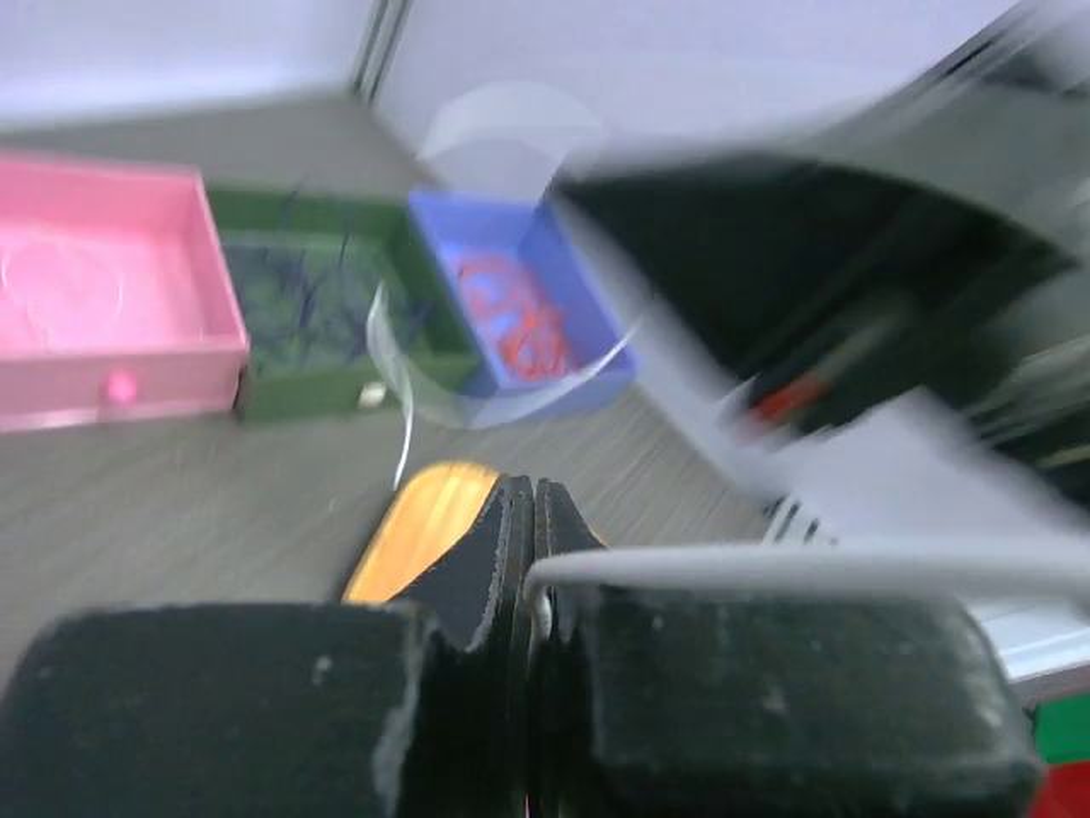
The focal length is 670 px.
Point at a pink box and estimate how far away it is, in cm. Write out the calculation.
Location: (120, 311)
Opposite edges: (124, 164), (124, 420)
Span in the image = 420 − 164 = 256 px
True span ≈ 18.7 cm
Distance = focal length × true span ÷ span in the image = 670 × 18.7 ÷ 256 = 48.9 cm
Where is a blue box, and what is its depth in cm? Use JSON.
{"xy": [460, 229], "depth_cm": 69.2}
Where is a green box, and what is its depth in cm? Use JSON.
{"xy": [309, 254], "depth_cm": 61.3}
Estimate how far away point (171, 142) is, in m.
0.612
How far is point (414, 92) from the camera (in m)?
0.813
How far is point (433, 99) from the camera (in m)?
0.802
